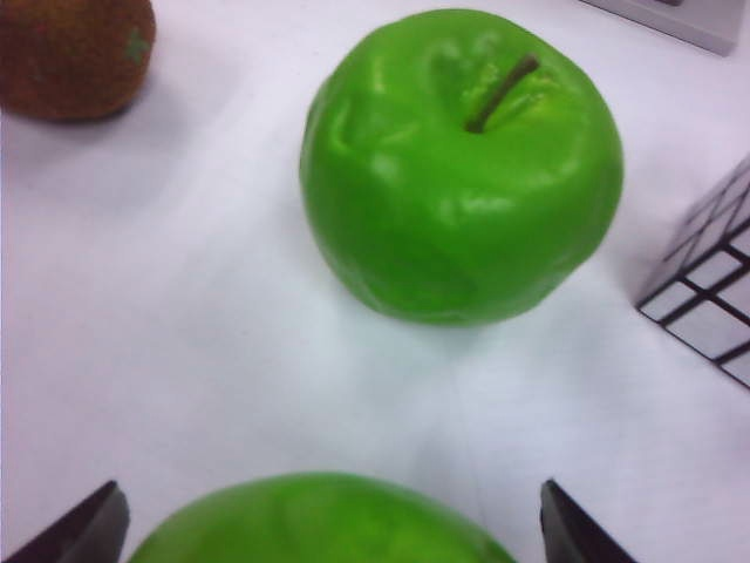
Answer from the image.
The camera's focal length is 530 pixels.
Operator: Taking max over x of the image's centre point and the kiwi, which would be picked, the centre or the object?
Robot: the centre
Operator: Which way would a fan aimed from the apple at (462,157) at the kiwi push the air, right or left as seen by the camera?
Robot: left
